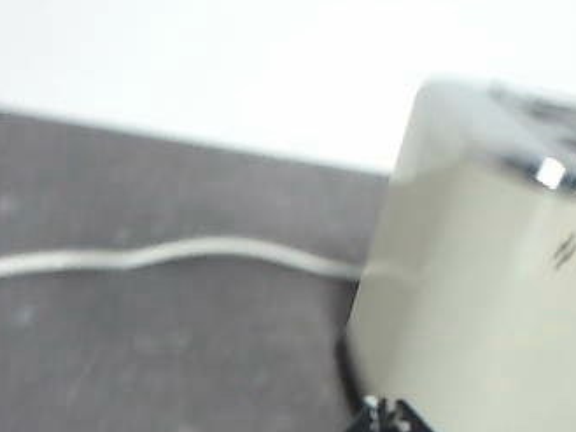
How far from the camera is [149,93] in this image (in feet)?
2.602

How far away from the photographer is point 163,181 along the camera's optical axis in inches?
28.03

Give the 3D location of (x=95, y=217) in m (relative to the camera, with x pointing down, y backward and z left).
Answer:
(0.002, -0.616, 0.142)

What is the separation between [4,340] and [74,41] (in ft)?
1.260

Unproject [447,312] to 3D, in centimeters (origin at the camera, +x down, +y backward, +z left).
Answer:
(4.5, -36.5, -7.4)

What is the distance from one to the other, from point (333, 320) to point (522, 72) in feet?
1.429

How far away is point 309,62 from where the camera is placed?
804 mm

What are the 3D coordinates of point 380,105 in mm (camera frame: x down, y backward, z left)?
(-116, -836, -97)

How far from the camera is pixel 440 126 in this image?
0.384 m

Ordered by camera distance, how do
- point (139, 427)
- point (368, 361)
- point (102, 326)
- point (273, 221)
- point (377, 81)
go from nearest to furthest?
point (139, 427), point (368, 361), point (102, 326), point (273, 221), point (377, 81)

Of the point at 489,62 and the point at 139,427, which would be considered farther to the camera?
the point at 489,62

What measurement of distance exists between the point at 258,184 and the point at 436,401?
0.408 m

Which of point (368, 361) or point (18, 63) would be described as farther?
point (18, 63)

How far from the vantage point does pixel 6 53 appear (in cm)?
75.7

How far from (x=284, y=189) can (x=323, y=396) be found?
32.6 cm

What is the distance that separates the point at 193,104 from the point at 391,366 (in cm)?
46.3

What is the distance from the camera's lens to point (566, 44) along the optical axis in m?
0.837

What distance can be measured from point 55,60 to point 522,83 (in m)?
0.469

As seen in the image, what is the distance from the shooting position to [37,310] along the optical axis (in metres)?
0.484

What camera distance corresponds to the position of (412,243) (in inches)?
15.77

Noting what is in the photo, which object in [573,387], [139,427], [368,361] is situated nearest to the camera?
[573,387]

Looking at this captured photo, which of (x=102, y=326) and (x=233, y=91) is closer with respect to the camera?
(x=102, y=326)

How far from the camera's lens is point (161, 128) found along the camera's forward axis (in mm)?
810
